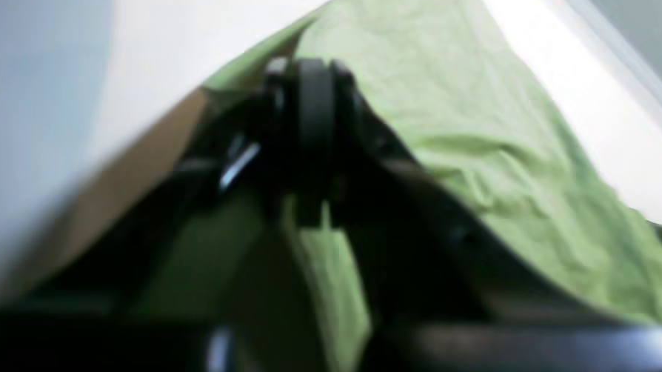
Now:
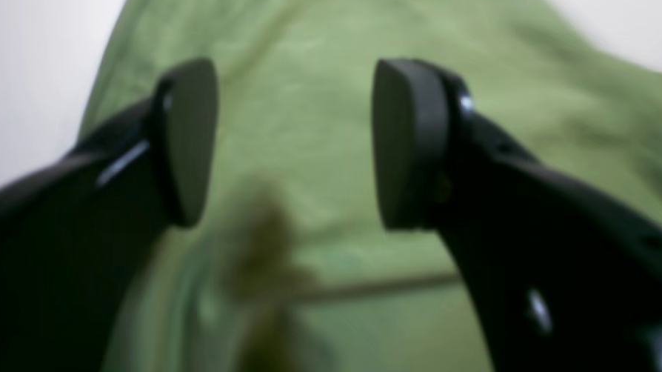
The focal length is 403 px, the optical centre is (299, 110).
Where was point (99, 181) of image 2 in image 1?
on the gripper
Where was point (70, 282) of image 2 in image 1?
on the gripper
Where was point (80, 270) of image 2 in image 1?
on the gripper
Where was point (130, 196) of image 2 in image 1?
on the gripper
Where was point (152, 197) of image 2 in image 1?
on the gripper
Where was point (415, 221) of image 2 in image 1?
on the gripper
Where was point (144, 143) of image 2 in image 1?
on the gripper
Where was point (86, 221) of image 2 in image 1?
on the gripper
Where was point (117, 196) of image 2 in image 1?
on the gripper
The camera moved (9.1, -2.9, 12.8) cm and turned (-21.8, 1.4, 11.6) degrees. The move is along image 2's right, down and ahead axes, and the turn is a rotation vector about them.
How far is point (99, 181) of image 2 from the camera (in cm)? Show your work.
Same point in image 1: it moves with the camera, so can't triangulate
Depth ~ 7.0 cm
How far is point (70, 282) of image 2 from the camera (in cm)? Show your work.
Same point in image 1: it moves with the camera, so can't triangulate
Depth ~ 6.4 cm
